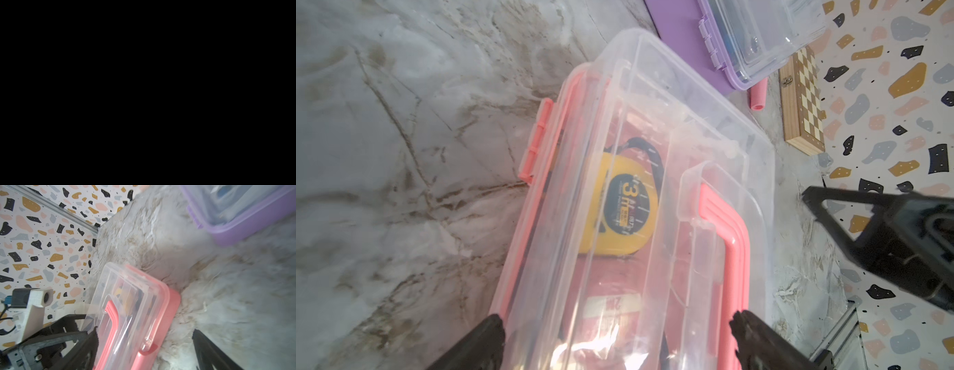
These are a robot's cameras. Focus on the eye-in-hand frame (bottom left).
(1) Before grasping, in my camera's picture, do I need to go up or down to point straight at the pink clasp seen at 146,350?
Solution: In the picture, down.
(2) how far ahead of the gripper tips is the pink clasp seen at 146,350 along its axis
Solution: 0.040 meters along the approach axis.
